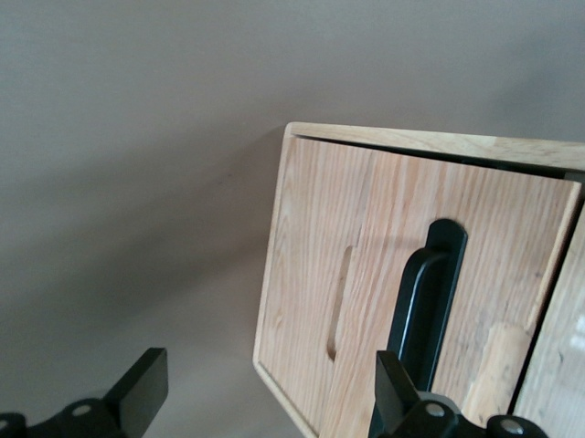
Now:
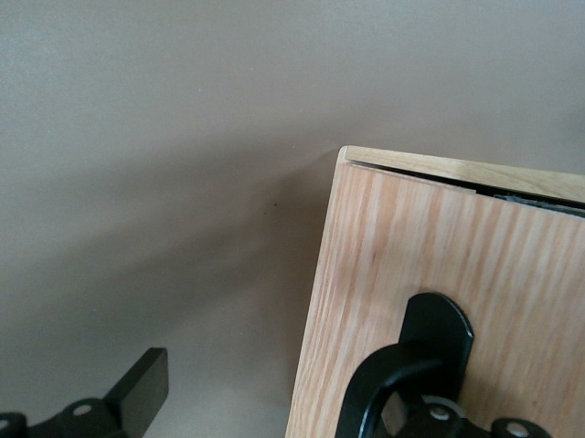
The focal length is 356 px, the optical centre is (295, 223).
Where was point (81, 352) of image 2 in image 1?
[58, 308]
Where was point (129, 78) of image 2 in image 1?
[91, 60]
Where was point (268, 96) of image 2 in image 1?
[219, 77]
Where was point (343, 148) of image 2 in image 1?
[288, 124]
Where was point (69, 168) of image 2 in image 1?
[39, 140]
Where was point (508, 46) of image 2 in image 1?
[435, 36]
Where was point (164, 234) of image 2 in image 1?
[130, 201]
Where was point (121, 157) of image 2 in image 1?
[87, 131]
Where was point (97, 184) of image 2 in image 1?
[66, 155]
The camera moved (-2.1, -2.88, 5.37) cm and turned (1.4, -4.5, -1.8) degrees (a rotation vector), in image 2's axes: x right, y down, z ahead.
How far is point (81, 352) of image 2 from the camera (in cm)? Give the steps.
Match in image 1: (58, 308)
Lens distortion: small
Corrected for the turn = (58, 308) rotated by (-1.4, 4.5, 1.8) degrees = (93, 306)
Parallax in y = 306 − 352 = -46 px
Pixels from centre = 306 − 223 = 83 px
Depth = (focal length × move down − pixels from centre × move ahead) ÷ parallax = (356 × (-2.88) − 83 × 5.37) ÷ (-46) = (-1025.28 − 445.71) ÷ (-46) = -1470.99 ÷ (-46) = 32.0 cm
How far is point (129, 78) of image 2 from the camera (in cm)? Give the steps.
Match in image 1: (91, 60)
Lens distortion: small
Corrected for the turn = (91, 60) rotated by (-1.4, 4.5, 1.8) degrees = (133, 71)
Parallax in y = 71 − 78 = -7 px, too small to triangulate
Depth by eye ≈ 27.9 cm
